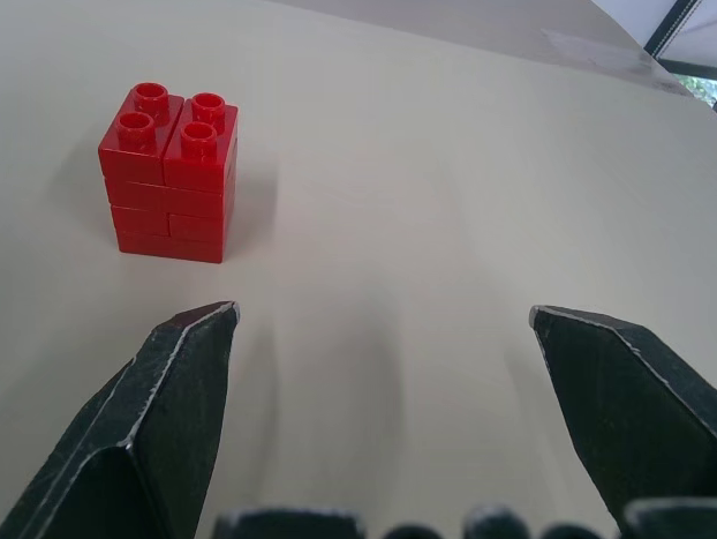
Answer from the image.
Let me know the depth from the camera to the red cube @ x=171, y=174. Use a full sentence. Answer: The depth at the red cube @ x=171, y=174 is 0.121 m.
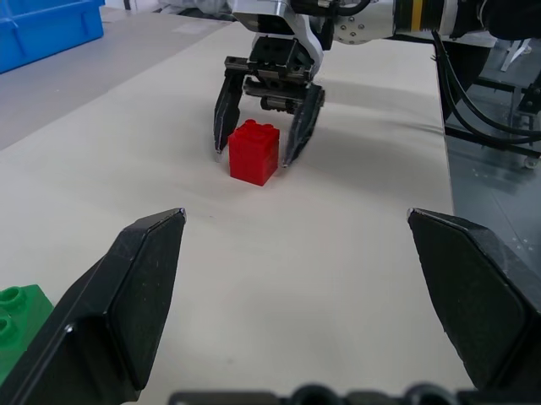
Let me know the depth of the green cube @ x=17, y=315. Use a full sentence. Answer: The depth at the green cube @ x=17, y=315 is 0.149 m.
